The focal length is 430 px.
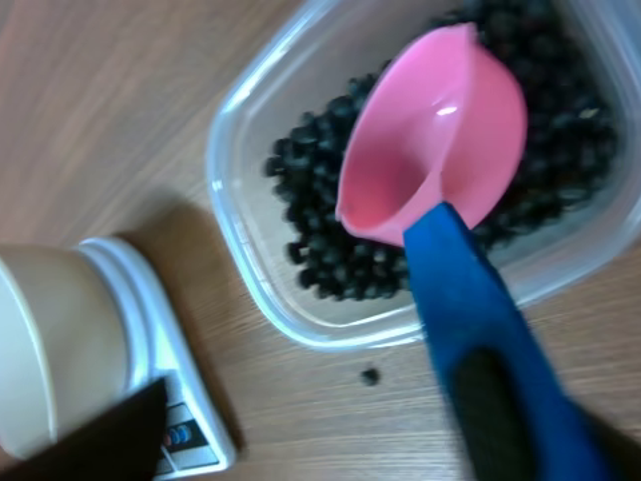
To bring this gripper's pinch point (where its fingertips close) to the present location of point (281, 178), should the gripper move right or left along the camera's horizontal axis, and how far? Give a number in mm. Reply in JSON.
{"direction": "left", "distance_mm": 24}

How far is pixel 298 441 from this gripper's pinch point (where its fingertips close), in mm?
233

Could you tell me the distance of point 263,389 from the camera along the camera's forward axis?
314mm

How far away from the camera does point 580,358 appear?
18.1 cm

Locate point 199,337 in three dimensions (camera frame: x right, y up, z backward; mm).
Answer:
(-94, -76, -349)

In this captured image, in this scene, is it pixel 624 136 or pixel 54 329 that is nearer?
pixel 624 136

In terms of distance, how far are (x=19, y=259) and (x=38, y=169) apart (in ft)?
0.70

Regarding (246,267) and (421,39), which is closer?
(421,39)

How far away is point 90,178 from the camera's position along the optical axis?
1.341 ft

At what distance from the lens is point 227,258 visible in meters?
0.31

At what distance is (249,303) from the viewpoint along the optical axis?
0.31m

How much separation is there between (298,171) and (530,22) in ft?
0.35

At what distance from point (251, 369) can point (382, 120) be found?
220 millimetres

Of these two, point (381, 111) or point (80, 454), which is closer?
point (80, 454)

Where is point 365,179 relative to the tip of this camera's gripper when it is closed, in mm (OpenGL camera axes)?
(10, 58, -70)

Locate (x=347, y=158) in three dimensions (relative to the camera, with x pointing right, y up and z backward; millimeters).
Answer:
(11, 31, -165)

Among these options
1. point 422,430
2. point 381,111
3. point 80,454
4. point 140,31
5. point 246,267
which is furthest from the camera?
point 140,31

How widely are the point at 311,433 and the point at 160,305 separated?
0.15 meters

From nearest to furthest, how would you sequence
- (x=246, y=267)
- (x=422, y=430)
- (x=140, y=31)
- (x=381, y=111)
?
(x=381, y=111)
(x=246, y=267)
(x=422, y=430)
(x=140, y=31)

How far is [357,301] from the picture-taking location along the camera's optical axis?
18.7cm

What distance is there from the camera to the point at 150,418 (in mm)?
81

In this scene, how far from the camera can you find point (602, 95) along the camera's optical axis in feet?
0.44

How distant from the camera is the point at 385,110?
0.16 metres

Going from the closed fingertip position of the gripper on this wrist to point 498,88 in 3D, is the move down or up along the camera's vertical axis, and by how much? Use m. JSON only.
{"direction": "up", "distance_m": 0.080}

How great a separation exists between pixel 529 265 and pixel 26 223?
55.6 centimetres

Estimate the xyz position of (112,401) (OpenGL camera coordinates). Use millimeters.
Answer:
(-155, -121, -337)

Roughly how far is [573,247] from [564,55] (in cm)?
7.0
